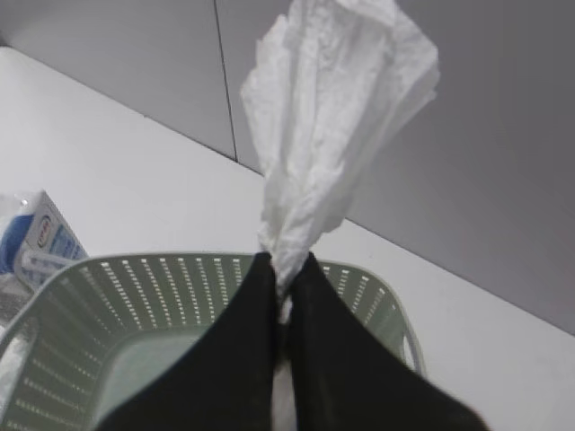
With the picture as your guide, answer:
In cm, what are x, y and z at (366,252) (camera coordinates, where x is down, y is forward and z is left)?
(4.2, 34.5, -6.0)

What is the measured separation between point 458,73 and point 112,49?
330mm

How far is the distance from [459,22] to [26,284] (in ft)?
0.849

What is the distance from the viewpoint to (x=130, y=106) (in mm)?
473

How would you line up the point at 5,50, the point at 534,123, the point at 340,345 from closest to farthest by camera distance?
the point at 340,345 < the point at 534,123 < the point at 5,50

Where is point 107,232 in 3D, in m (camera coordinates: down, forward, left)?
(0.027, 0.365, 0.150)

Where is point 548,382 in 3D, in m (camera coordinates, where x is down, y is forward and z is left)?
(0.116, 0.281, -0.164)

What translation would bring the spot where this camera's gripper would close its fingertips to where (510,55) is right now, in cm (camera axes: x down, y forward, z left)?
(-9.2, 8.4, -10.3)

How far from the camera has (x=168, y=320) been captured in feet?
0.957

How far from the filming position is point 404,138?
0.276 meters

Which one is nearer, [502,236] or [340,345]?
[340,345]

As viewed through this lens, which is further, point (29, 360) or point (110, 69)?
point (110, 69)

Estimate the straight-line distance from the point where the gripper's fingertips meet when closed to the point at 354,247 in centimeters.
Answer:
23.4

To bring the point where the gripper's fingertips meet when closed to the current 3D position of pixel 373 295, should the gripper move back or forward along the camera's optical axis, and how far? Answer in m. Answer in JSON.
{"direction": "forward", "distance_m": 0.127}

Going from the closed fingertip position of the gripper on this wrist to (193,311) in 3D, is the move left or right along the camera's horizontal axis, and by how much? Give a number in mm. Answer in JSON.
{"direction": "left", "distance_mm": 61}

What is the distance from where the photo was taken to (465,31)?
0.691ft

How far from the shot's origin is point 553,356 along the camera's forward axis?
29.1 cm

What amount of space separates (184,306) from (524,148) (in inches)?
8.61

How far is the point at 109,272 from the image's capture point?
0.252 metres

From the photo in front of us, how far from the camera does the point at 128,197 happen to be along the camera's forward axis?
38.9 centimetres

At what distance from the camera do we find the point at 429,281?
32.8cm

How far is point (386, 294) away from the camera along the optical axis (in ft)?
0.779

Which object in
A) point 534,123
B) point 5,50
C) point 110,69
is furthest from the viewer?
point 5,50

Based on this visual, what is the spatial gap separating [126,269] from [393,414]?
0.732ft

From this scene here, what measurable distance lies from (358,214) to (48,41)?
396mm

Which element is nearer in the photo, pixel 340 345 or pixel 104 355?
pixel 340 345

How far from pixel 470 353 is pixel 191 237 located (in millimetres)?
221
